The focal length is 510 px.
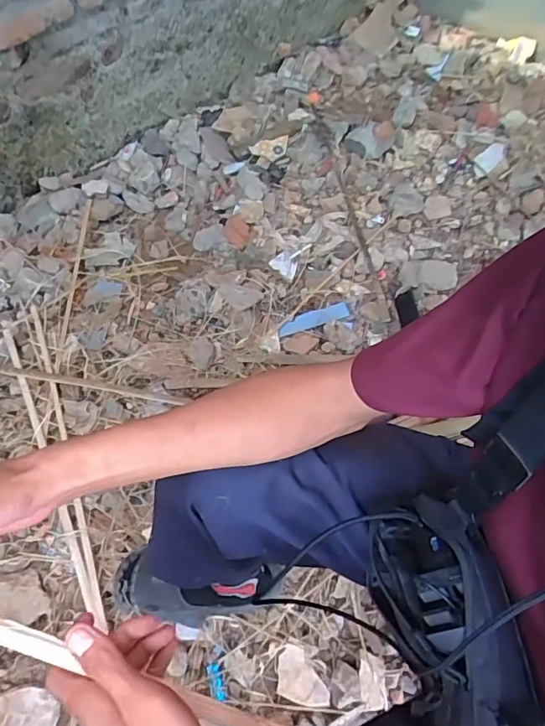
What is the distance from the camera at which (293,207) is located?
1506 mm

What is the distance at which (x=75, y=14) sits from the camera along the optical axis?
1334mm

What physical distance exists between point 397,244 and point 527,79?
1019 mm

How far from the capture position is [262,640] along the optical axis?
911mm

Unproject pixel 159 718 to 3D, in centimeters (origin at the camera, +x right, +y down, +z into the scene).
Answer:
(-6.7, 21.1, 30.1)

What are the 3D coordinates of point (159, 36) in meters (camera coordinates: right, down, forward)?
(-0.336, -0.972, 1.507)

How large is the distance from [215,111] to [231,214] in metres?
0.480

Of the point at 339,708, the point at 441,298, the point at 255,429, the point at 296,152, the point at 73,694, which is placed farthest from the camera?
the point at 296,152

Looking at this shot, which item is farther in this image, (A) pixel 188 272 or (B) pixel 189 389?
(A) pixel 188 272

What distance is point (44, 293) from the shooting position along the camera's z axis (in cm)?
130.2

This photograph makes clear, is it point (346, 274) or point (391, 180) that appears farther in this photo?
point (391, 180)

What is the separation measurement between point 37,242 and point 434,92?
1.475 metres

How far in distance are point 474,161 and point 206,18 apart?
962 mm

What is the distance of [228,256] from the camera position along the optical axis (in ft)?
4.461

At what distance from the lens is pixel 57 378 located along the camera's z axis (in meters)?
1.136

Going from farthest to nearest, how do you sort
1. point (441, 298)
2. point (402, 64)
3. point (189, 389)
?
point (402, 64)
point (441, 298)
point (189, 389)

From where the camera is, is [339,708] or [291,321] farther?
[291,321]

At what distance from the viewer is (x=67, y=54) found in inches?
53.84

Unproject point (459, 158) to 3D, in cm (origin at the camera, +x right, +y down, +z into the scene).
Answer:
(60.1, -65.7, 162.9)

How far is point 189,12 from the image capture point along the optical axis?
1.543 meters

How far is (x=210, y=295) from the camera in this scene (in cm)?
129.8

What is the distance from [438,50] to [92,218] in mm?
1478

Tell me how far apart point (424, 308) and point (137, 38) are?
1120 mm
